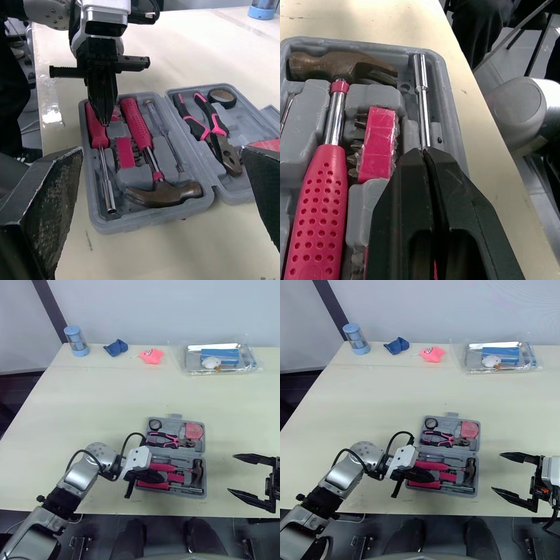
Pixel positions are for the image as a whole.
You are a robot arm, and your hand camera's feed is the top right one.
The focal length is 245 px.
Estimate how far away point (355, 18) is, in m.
0.244
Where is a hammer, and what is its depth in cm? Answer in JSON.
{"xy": [328, 169], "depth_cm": 11.8}
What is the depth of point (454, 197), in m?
0.065
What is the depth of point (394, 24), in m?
0.247
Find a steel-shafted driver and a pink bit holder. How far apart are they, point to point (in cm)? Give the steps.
Steel-shafted driver: at (422, 106), depth: about 15.3 cm
Pink bit holder: at (378, 140), depth: about 13.3 cm
Gap across the image: about 3.3 cm
Depth gap = 15.3 - 13.3 = 2.0 cm
Distance = sqrt(gap across the image^2 + depth gap^2) = sqrt(3.3^2 + 2.0^2) = 3.9 cm
